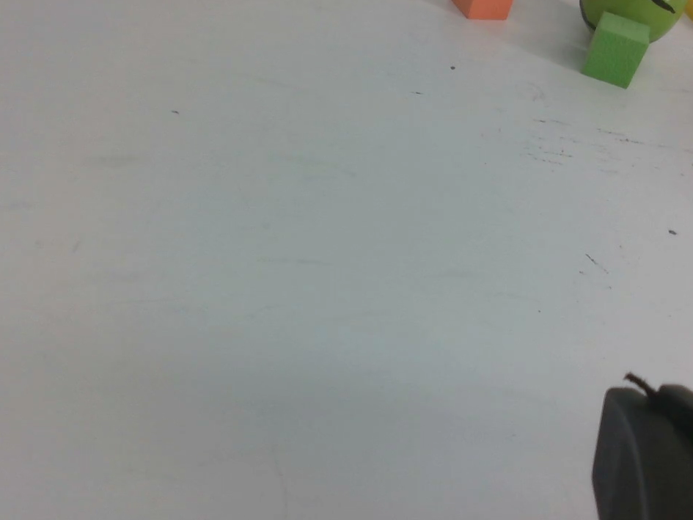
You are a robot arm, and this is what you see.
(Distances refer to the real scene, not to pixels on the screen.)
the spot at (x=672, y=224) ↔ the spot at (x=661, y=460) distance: 29.9 cm
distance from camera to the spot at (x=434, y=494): 22.0 cm
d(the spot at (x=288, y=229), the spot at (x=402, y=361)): 8.5 cm
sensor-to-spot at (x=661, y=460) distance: 9.0 cm
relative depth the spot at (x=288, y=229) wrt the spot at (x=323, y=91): -8.9 cm
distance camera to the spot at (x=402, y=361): 25.8 cm
